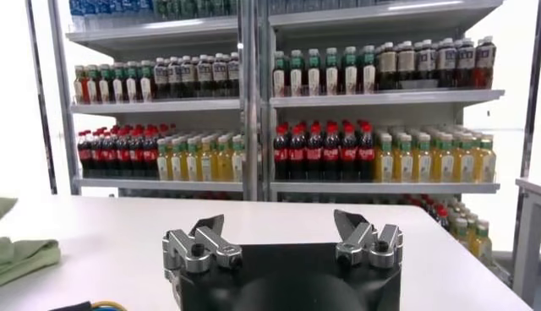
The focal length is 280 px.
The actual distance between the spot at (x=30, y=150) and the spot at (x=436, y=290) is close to 2.85 m.
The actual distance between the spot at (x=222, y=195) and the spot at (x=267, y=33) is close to 0.79 m.
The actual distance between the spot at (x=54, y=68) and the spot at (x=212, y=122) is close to 1.44 m.
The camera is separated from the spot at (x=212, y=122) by 1.56 m.
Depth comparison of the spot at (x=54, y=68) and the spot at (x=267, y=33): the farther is the spot at (x=54, y=68).
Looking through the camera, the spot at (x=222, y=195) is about 1.42 m away.
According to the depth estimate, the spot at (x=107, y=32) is 1.31 m from the camera.
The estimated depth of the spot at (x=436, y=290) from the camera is 0.37 m.
